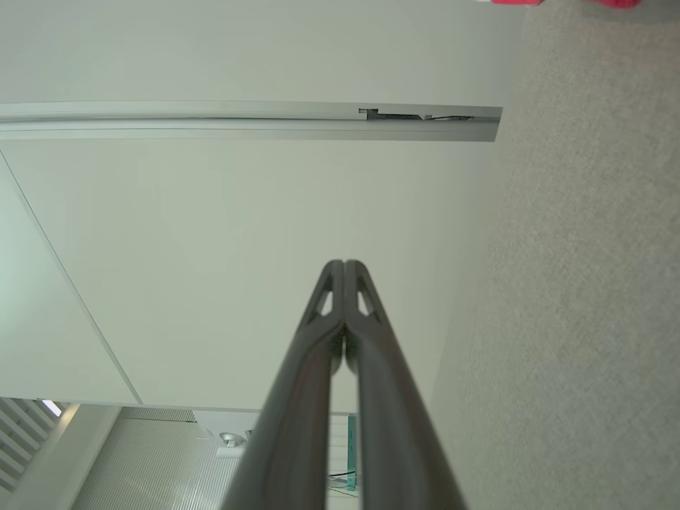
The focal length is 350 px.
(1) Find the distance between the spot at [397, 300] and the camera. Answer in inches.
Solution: The depth is 35.3 inches.
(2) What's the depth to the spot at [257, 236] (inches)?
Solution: 31.0 inches, roughly.
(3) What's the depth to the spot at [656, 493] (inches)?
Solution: Somewhere near 5.6 inches.
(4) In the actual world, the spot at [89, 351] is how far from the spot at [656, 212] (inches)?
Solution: approx 51.9 inches
